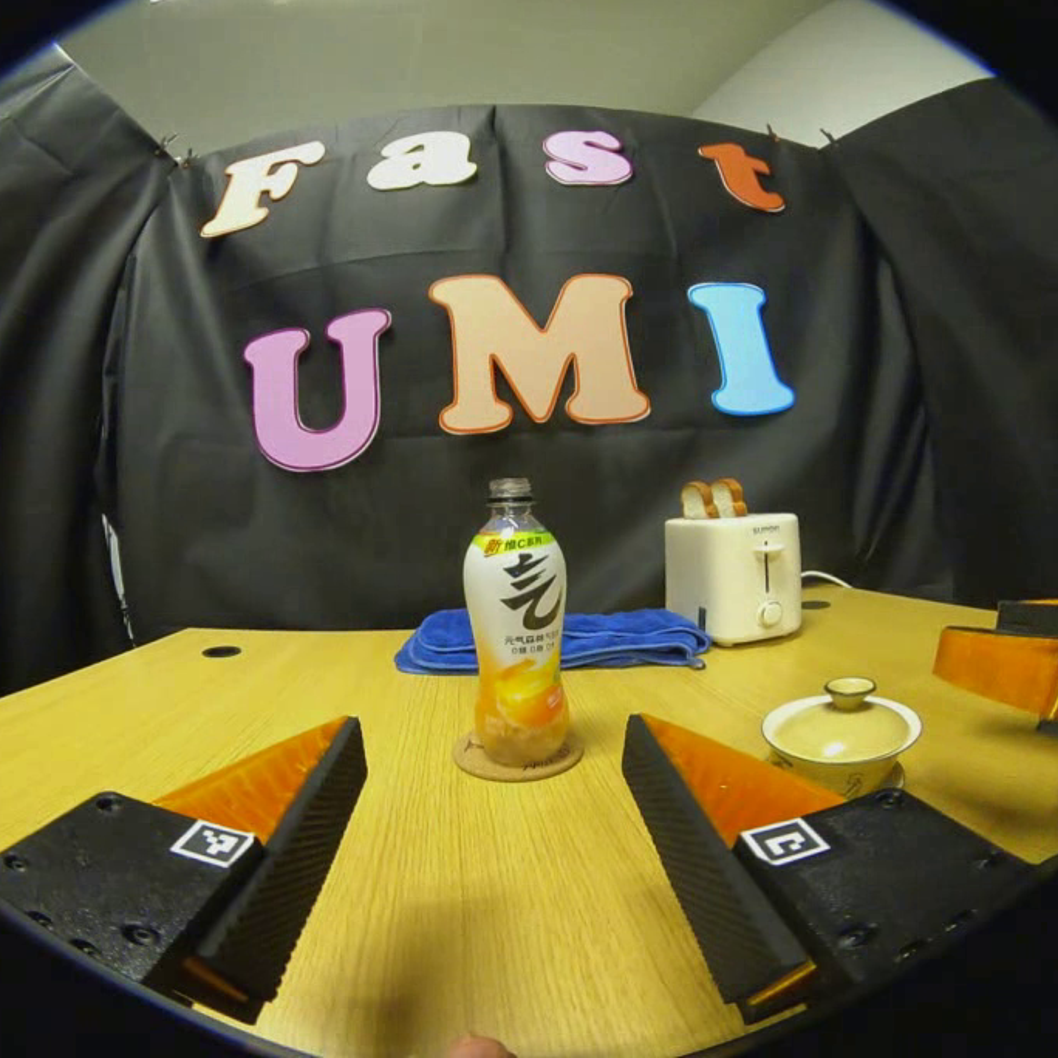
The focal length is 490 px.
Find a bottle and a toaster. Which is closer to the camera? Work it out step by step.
Bottle: at (514, 560), depth ≈ 26.6 cm
Toaster: at (733, 552), depth ≈ 49.6 cm
Depths: 26.6 < 49.6
Answer: bottle
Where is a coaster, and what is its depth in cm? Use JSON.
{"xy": [472, 758], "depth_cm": 29.0}
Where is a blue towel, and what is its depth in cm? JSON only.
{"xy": [630, 638], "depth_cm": 49.8}
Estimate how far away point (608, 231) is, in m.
0.799
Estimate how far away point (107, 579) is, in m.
0.663
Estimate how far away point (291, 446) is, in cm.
76.8
